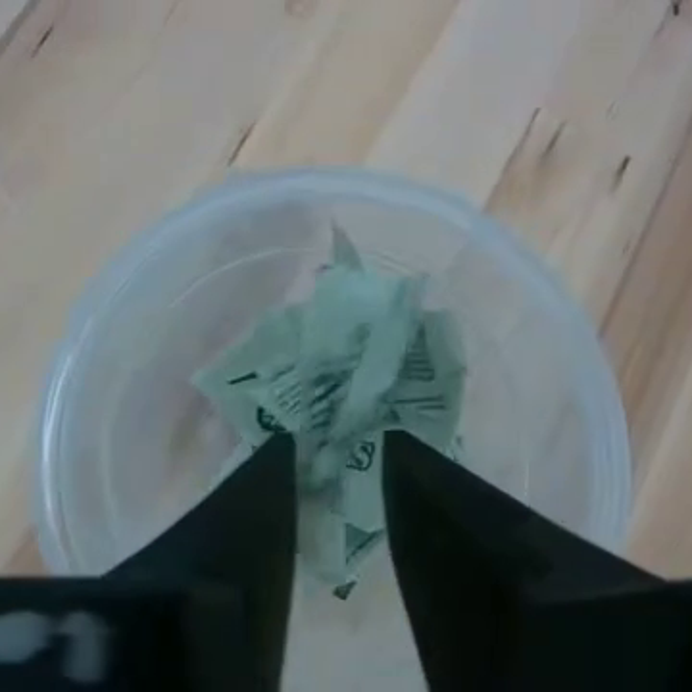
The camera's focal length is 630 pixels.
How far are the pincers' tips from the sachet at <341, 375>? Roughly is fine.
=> 2 cm from the fingertips.
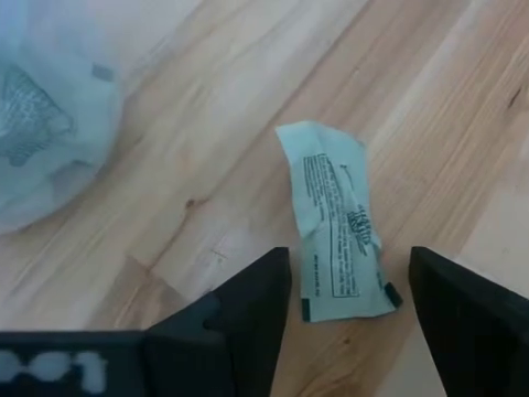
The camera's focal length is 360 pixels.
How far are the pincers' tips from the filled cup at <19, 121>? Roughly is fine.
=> 10 cm from the fingertips.
